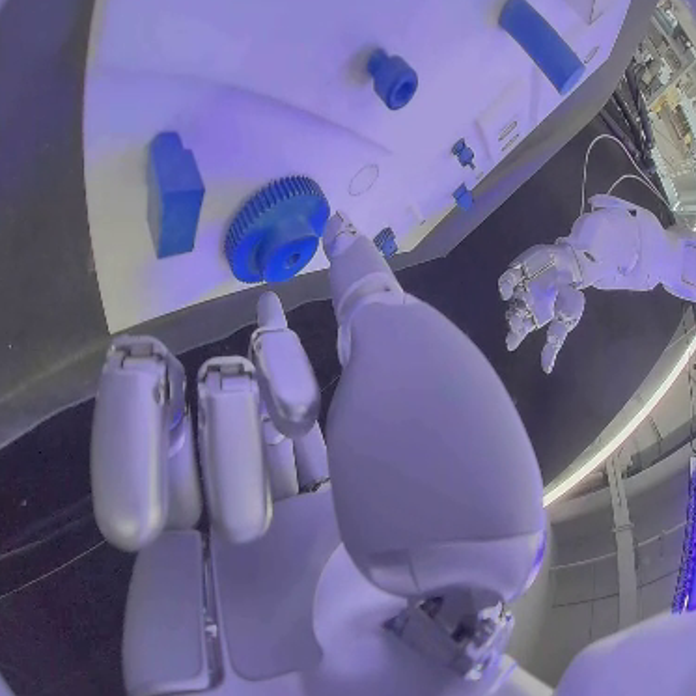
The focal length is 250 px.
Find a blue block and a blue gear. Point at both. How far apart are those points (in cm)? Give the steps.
Blue block: pixel (176, 191), depth ≈ 5.0 cm
Blue gear: pixel (275, 230), depth ≈ 11.3 cm
Gap in the image plane ≈ 1.6 cm
Depth gap = 11.3 − 5.0 = 6.3 cm
Straight-line distance = √(gap in the image plane² + depth gap²) = √(1.6² + 6.3²) = 6.5 cm
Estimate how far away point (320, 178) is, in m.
0.122
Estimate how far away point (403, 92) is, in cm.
6.5
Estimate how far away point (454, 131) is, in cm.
15.4
